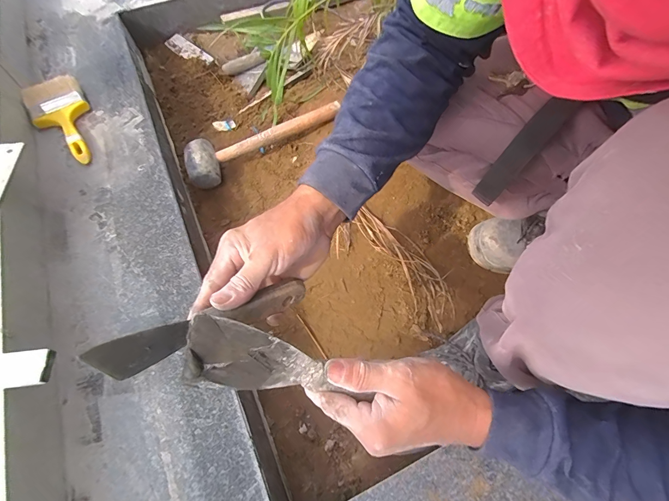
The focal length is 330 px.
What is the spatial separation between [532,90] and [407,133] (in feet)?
0.629

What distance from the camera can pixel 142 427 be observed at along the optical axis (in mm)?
395

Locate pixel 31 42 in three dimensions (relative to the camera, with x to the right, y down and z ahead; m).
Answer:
(-0.687, -0.472, 0.740)

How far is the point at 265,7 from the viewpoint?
89.8cm

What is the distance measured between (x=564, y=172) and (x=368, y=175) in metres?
0.261

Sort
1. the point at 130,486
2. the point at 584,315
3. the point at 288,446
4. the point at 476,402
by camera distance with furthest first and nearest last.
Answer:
the point at 288,446 > the point at 130,486 > the point at 476,402 > the point at 584,315

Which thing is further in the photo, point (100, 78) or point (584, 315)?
point (100, 78)

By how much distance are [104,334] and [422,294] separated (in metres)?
0.489

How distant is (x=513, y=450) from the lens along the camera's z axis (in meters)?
0.234

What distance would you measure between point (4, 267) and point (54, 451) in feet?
0.781

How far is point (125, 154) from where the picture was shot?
0.591m

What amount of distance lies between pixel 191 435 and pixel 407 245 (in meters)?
0.437

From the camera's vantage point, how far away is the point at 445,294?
57.8 cm

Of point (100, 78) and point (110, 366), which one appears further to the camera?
point (100, 78)

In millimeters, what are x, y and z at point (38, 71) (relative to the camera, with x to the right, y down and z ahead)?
(-637, -388, 705)

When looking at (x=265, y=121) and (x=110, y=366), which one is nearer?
(x=110, y=366)

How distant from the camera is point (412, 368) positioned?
244 millimetres

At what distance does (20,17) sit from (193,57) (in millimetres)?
362

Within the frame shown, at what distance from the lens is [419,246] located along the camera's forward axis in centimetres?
59.9

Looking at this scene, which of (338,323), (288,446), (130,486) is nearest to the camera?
(130,486)

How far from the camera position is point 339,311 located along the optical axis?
1.841 feet

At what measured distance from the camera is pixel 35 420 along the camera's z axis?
0.384 metres

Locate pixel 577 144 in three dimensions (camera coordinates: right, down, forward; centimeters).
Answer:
(27.8, -12.1, 37.2)
